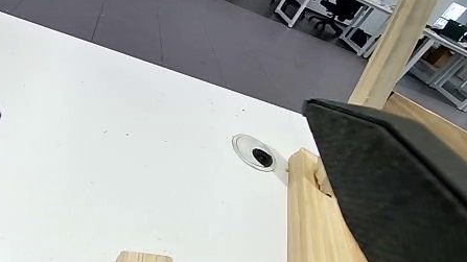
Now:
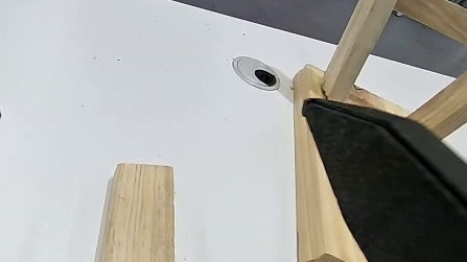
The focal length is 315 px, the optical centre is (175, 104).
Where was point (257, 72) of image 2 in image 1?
[254, 151]
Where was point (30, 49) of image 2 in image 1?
[49, 123]
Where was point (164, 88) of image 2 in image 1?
[167, 165]
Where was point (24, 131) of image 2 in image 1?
[38, 209]
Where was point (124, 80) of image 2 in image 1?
[131, 157]
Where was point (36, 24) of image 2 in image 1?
[56, 97]
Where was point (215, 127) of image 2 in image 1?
[212, 209]
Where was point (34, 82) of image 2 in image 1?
[51, 158]
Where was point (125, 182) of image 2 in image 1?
out of view
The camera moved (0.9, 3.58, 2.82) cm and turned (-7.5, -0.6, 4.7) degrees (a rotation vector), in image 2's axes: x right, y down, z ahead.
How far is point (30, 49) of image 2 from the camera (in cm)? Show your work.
Match in image 1: (49, 123)
Lens distortion: small
Corrected for the turn = (49, 123) rotated by (7.5, 0.6, -4.7) degrees = (53, 92)
Disparity in y = 92 - 49 = 43 px
Pixels from centre = 92 - 104 = -12 px
Depth = (focal length × move down - pixels from centre × move ahead) / disparity = (315 × 3.58 - (-12) × 2.82) / 43 = (1127.7 - (-33.84)) / 43 = 1161.54 / 43 = 27.0 cm
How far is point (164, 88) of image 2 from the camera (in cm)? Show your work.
Match in image 1: (167, 165)
Lens distortion: small
Corrected for the turn = (167, 165) rotated by (7.5, 0.6, -4.7) degrees = (174, 123)
Disparity in y = 123 - 88 = 35 px
Pixels from centre = 123 - 104 = 19 px
Depth = (focal length × move down - pixels from centre × move ahead) / disparity = (315 × 3.58 - 19 × 2.82) / 35 = (1127.7 - 53.58) / 35 = 1074.12 / 35 = 30.7 cm
